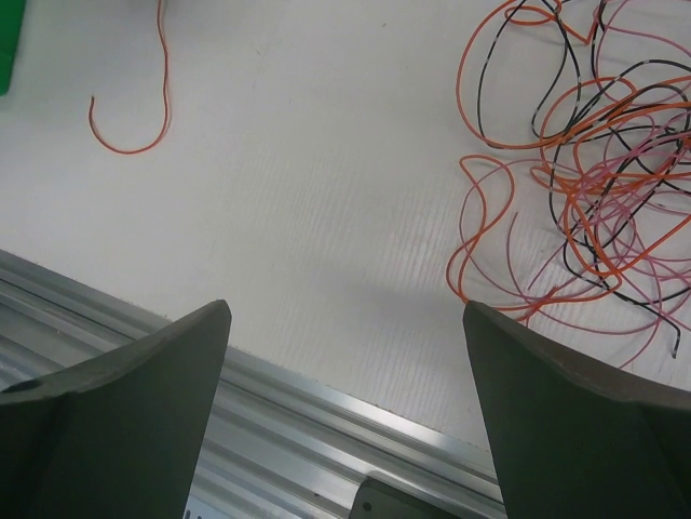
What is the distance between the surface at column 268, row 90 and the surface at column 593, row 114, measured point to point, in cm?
Approximately 22.8 cm.

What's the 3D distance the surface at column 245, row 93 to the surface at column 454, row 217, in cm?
Around 19.1 cm, point to point.

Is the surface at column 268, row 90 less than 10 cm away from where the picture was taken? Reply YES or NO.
NO.

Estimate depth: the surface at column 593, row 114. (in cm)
Around 25.9 cm.

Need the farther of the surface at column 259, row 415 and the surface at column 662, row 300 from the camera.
The farther one is the surface at column 259, row 415.

